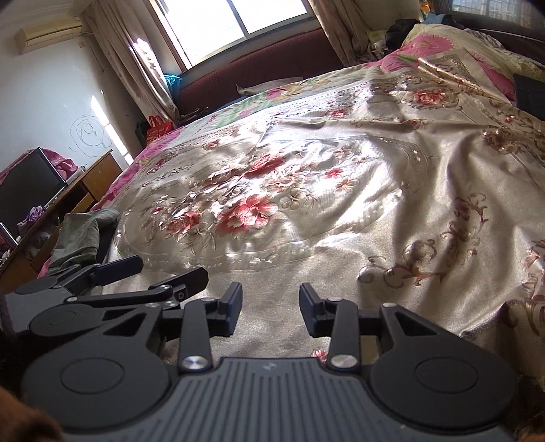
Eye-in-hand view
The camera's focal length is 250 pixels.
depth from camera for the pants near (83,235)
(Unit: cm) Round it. The pants near (83,235) lies at roughly 51 centimeters from the camera.
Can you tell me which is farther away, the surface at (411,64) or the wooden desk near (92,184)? In this photo, of the surface at (411,64) and the wooden desk near (92,184), the more distant one is the wooden desk near (92,184).
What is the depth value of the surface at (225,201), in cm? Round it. Looking through the camera, the surface at (225,201) is about 47 centimeters away.
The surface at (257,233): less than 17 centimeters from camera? no
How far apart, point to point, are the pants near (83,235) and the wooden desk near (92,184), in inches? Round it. The pants near (83,235) and the wooden desk near (92,184) sit about 45 inches from each other.
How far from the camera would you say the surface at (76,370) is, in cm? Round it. From the lens, the surface at (76,370) is about 4 centimeters away.
